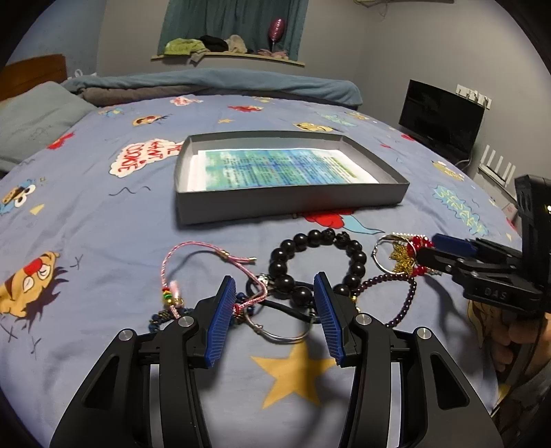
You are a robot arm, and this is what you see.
Q1. Where in the image do you see a cartoon-print bedsheet, and how far from the camera (in centimeters)? Return JSON.
A1. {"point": [103, 241], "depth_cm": 15.7}

